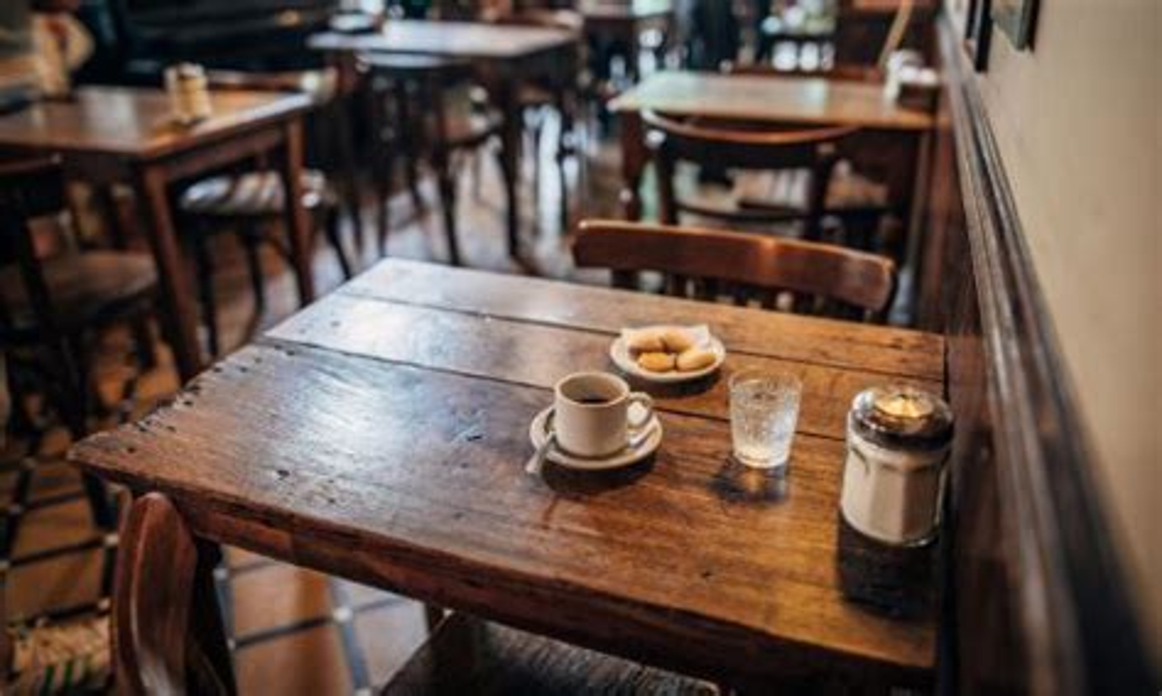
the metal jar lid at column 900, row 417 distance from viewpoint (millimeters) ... 1094
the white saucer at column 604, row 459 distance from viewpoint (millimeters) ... 1229
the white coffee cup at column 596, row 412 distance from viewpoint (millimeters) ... 1216
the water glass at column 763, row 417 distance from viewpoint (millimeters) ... 1245
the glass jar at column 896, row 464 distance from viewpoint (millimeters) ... 1086
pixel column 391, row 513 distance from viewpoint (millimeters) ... 1172
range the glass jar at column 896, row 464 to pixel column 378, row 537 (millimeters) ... 435
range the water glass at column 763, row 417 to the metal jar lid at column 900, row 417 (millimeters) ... 176
